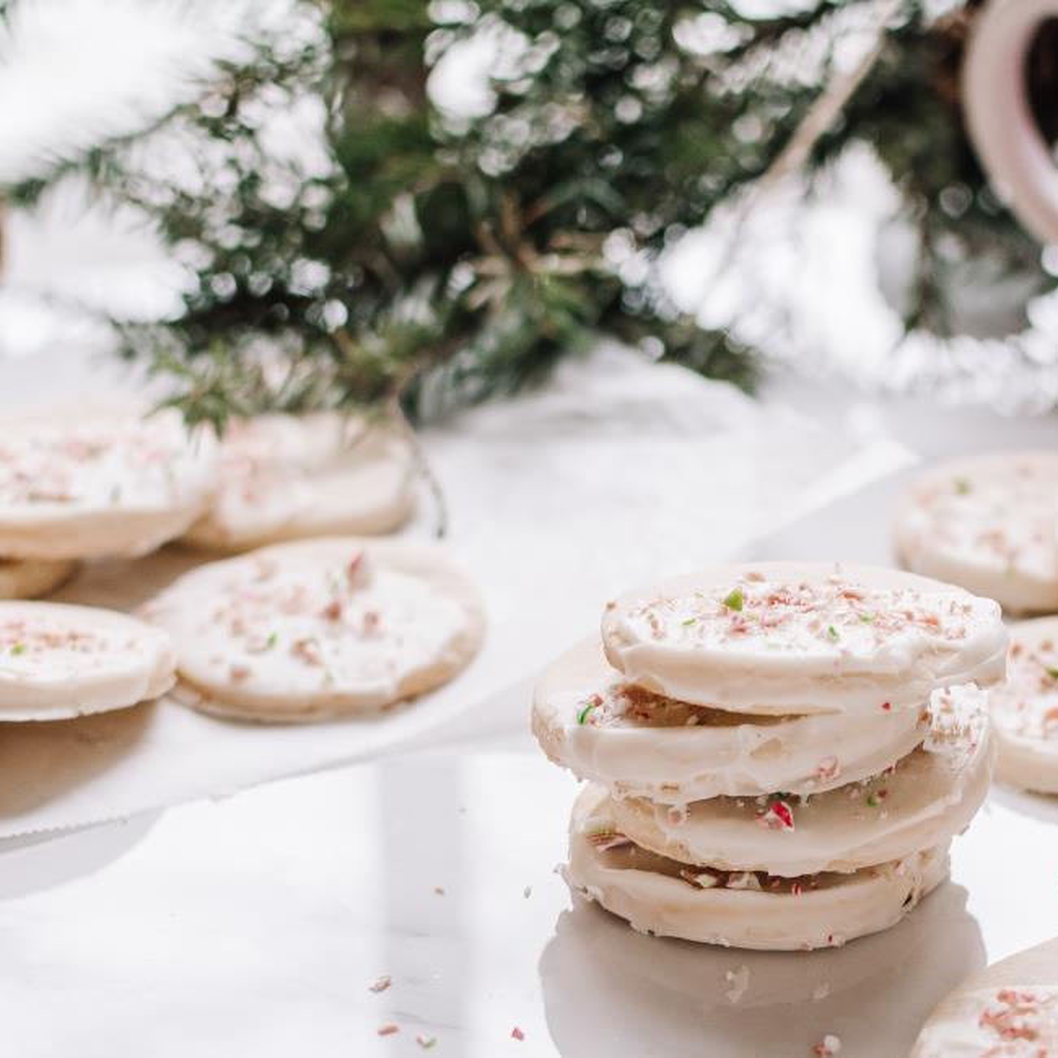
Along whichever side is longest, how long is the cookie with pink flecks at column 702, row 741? 2.4 in
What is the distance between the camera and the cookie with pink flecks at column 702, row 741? 17.6 in
